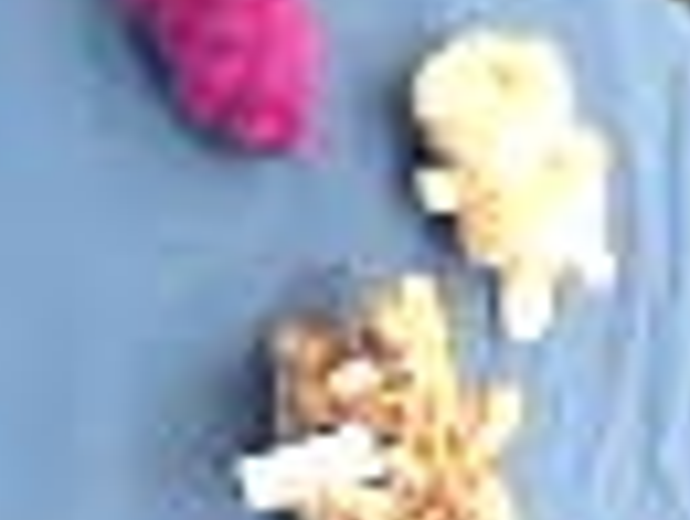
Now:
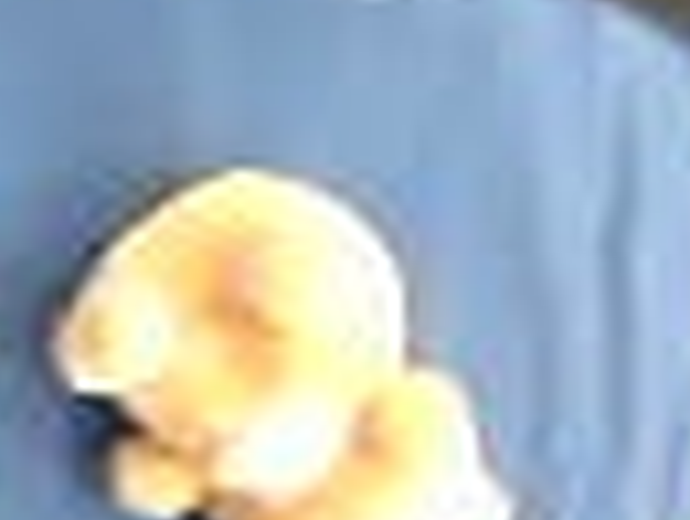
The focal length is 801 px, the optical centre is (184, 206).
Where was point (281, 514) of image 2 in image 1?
[511, 189]
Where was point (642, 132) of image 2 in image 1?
out of view
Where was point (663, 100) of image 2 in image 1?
out of view
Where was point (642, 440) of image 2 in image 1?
out of view
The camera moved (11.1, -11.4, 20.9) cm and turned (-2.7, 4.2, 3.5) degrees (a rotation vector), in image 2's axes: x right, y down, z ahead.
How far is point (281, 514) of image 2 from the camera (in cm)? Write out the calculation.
Same point in image 1: (511, 189)
Lens distortion: too large to triangulate
Estimated depth ≈ 19.1 cm
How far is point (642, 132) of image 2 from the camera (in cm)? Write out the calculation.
Same point in image 1: out of view, so can't triangulate
Estimated depth ≈ 39.1 cm
